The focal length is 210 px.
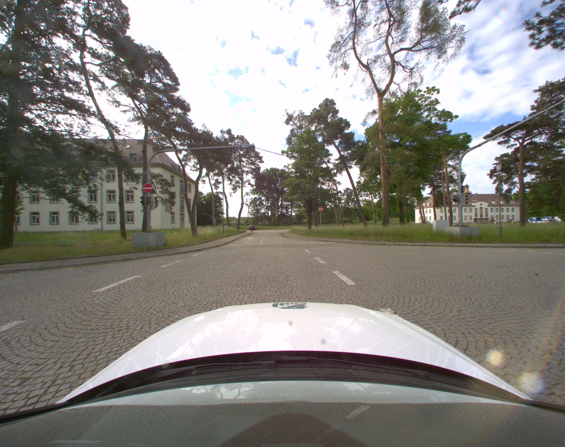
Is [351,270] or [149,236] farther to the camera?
[149,236]

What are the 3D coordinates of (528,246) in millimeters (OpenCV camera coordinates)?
(14264, 1444, 12484)

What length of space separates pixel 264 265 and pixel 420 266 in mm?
5334

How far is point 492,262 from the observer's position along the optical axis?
24.9ft

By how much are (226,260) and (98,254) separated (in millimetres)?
7660

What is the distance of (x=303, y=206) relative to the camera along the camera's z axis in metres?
30.4

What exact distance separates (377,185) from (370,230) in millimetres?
12082

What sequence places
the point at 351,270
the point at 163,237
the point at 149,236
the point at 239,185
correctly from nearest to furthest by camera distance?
1. the point at 351,270
2. the point at 149,236
3. the point at 163,237
4. the point at 239,185

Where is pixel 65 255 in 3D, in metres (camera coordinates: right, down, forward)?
(-11.07, 1.64, 10.56)

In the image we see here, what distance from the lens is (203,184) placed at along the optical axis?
47860 mm

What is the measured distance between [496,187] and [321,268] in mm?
79311

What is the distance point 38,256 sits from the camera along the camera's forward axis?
10116 millimetres

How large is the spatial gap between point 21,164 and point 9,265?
16.8 ft

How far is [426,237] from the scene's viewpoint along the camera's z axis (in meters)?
16.0

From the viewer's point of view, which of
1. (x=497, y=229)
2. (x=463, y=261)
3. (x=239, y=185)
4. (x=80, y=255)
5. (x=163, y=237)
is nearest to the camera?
(x=463, y=261)

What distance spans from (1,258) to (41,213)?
1489 inches

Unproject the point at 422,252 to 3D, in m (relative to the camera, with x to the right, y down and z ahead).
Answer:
(6.71, 1.49, 10.43)

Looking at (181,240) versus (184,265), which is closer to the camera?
(184,265)

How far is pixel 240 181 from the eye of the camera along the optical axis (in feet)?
139

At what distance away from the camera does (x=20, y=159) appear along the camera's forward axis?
1007cm

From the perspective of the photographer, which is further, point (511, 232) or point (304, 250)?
point (511, 232)

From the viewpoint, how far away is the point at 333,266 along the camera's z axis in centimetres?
749

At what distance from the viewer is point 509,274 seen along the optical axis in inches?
236
